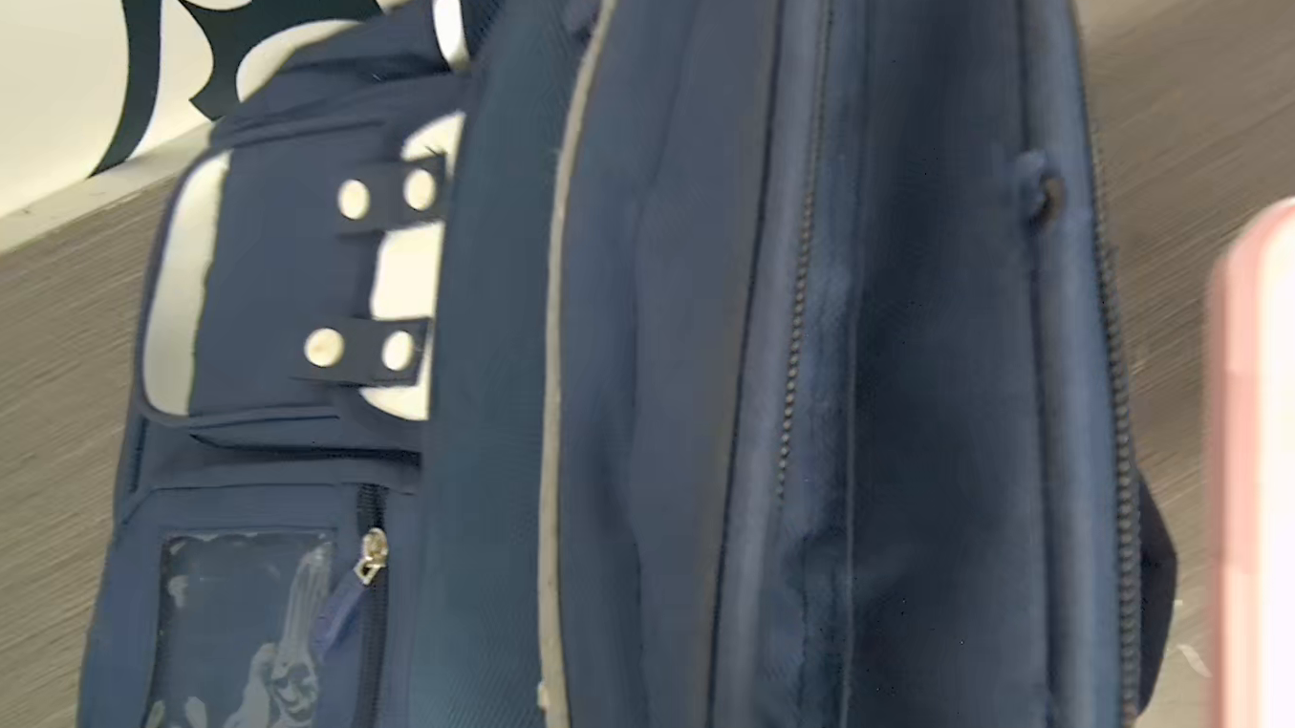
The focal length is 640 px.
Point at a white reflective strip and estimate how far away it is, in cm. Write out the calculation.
Pixel: (167, 357)
Opposite edges: (160, 410), (200, 164)
Apparent size = √((200 − 160)² + (410 − 164)²) = 249 px
Real size ≈ 10.1 cm
Distance from the camera = focal length × real size ÷ apparent size = 640 × 10.1 ÷ 249 = 26.0 cm
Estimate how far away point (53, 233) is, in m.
0.359
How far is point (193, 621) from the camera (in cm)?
25.2
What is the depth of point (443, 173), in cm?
24.6
